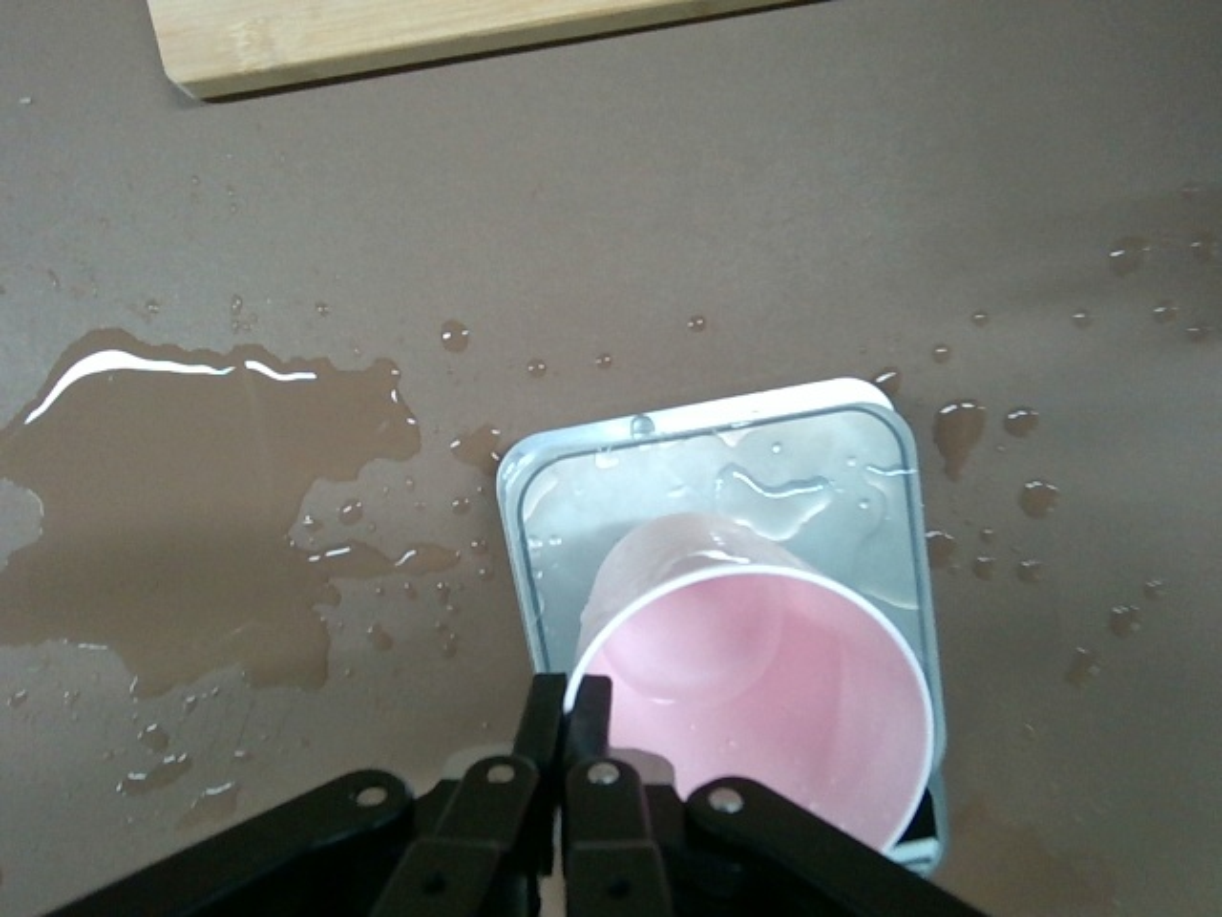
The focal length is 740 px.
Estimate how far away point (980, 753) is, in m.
0.305
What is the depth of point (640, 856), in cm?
9.4
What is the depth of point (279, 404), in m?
0.275
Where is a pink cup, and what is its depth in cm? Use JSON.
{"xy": [753, 669], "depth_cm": 23.0}
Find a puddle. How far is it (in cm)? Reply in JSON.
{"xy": [172, 459], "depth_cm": 27.5}
